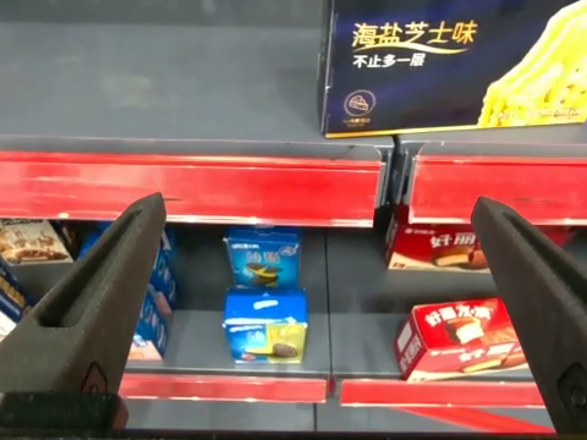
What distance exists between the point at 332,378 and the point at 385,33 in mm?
470

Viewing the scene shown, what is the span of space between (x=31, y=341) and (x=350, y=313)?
553 millimetres

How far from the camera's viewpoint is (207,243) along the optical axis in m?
0.654

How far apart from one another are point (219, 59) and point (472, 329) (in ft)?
1.326

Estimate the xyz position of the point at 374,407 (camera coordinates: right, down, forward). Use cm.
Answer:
(11.8, 27.2, 57.5)

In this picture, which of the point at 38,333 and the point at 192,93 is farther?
the point at 192,93

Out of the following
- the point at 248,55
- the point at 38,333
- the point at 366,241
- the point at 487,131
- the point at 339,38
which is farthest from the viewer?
the point at 366,241

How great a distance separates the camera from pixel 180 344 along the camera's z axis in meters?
0.560

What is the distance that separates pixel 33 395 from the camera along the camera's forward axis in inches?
2.38

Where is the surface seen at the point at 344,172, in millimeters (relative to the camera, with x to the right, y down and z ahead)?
(29, -27, 229)

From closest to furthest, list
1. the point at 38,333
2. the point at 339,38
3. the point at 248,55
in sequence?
1. the point at 38,333
2. the point at 339,38
3. the point at 248,55

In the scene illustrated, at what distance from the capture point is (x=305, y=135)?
0.233 m

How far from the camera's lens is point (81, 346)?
72mm

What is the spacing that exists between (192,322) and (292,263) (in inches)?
6.75

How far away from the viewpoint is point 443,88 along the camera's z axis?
214 mm

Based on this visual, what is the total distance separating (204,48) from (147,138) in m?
0.101

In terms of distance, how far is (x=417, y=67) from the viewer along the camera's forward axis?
0.669 ft

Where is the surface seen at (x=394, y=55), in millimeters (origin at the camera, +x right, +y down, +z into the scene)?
(50, -82, 198)

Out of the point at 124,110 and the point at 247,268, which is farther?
the point at 247,268

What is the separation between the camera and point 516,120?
0.236 m

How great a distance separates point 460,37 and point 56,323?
0.204 m

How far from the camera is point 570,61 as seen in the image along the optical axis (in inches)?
8.19
